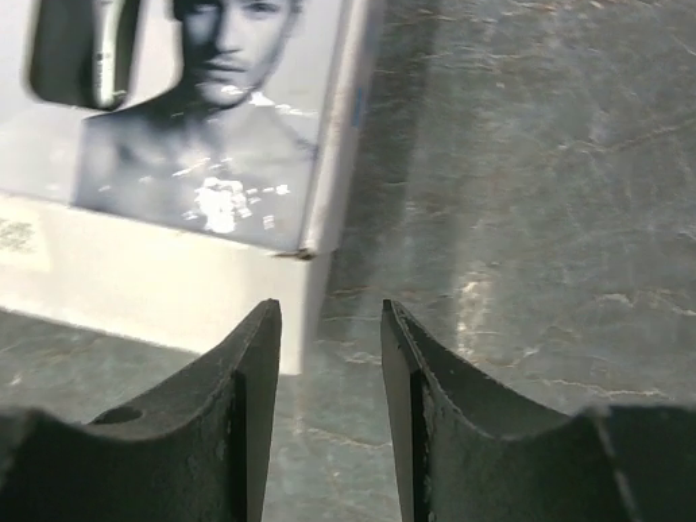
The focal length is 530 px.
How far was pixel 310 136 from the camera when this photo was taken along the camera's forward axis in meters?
0.179

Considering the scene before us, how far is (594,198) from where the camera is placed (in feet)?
0.742

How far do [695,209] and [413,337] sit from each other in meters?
0.174

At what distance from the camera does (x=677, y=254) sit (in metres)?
0.223

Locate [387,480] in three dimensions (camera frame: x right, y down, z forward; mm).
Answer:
(18, 102, 248)

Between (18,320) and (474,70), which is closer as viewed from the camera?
(474,70)

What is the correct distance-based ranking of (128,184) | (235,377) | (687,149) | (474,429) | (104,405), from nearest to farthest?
1. (474,429)
2. (235,377)
3. (128,184)
4. (687,149)
5. (104,405)

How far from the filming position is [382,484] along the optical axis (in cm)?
24.9

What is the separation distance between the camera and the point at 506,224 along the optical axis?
0.232 meters

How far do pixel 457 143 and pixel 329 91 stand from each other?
78mm

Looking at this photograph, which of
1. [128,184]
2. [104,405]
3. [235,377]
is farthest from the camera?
[104,405]

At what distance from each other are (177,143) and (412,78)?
10.8 cm

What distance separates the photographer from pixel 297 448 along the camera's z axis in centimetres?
25.3

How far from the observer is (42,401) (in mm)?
270

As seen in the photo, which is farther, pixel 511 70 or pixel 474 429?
pixel 511 70

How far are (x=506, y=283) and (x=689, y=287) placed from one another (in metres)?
0.075

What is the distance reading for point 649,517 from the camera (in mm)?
31

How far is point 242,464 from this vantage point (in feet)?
0.286

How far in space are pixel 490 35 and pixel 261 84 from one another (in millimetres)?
110

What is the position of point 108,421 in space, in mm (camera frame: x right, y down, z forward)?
(-33, 22, 72)

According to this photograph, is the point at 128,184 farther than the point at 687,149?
No

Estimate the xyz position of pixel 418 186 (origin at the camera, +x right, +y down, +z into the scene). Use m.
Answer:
(0.032, -0.033, 0.236)

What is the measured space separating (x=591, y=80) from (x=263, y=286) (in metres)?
0.163
